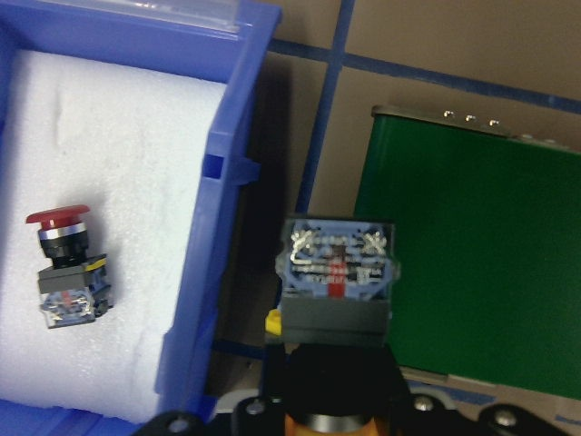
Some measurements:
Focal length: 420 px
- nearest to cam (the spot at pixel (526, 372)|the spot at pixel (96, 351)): spot at pixel (526, 372)
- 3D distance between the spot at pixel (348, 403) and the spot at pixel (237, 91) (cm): 15.5
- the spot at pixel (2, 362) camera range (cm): 31.5
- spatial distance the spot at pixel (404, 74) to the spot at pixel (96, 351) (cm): 30.9
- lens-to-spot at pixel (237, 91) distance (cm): 21.3
